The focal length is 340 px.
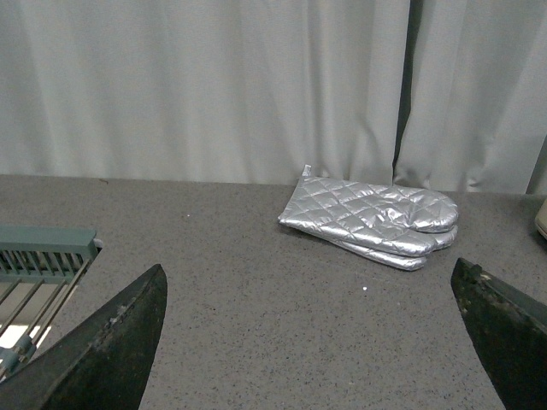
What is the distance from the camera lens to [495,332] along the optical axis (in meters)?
0.081

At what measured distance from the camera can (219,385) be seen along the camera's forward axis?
332mm

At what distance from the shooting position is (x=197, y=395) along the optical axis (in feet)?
1.064

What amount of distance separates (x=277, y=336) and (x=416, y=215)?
28.5 centimetres

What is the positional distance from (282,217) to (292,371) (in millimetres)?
223

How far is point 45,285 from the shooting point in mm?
478

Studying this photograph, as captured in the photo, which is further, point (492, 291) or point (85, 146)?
point (85, 146)

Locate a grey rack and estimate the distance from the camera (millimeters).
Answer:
[38, 266], 498 millimeters

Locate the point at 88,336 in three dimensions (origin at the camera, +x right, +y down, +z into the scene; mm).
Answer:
(-38, 26, 69)

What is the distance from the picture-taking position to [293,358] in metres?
0.359

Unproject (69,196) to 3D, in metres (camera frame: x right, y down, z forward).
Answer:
(-0.364, -0.025, 0.605)

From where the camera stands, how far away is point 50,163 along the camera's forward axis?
658 mm

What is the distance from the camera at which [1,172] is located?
0.672 metres

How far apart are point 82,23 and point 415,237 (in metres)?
0.591

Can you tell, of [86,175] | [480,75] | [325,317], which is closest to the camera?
[325,317]

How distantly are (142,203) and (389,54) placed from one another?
1.529 feet

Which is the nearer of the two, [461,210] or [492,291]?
[492,291]

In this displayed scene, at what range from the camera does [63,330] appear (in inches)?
15.18
